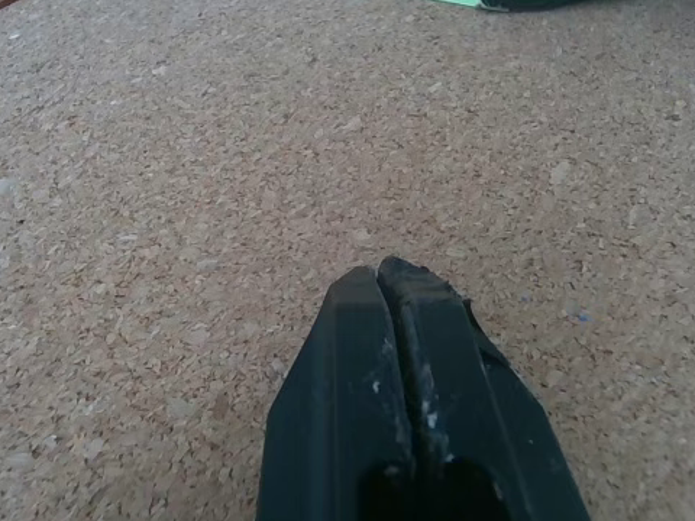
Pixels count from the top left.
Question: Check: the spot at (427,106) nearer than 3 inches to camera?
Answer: no

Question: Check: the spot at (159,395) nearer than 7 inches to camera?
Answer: yes

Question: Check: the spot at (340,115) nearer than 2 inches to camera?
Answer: no

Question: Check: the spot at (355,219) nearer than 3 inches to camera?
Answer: no

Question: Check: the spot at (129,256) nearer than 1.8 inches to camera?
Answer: no

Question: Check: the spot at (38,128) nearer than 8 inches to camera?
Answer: yes

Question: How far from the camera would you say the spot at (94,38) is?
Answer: 6.6 inches

